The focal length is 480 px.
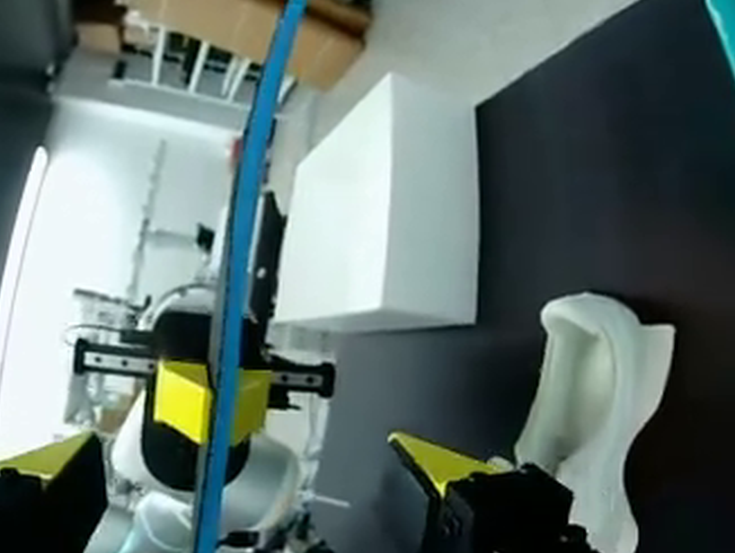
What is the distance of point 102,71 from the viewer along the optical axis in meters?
4.276

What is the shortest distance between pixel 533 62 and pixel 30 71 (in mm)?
5066

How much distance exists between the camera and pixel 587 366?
354mm

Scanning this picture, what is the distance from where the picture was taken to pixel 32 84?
3951mm

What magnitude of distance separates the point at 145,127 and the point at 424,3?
11.205 ft

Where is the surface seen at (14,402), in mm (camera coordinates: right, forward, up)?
(-3475, 3736, -1335)

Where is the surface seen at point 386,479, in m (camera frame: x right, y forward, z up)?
(0.040, 0.671, -0.300)

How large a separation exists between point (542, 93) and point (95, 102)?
506.3 cm

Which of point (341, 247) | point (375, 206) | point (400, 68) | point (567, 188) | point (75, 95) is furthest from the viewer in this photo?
point (75, 95)

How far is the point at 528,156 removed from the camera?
0.542m

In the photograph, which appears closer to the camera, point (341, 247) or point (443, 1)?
point (341, 247)

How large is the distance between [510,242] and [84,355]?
0.471 meters

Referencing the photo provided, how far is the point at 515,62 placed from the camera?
174.5 centimetres

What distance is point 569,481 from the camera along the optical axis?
11.48 inches

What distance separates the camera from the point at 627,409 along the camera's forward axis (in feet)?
1.032

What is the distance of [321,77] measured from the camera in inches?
140.92

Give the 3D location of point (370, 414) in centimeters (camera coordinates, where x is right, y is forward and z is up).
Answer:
(1.1, 75.6, -22.1)

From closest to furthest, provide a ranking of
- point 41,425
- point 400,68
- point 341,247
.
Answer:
point 341,247, point 400,68, point 41,425

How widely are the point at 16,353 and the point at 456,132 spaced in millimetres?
4896

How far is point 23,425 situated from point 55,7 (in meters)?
4.345

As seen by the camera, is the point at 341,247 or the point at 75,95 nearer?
the point at 341,247

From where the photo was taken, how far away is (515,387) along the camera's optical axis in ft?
1.639
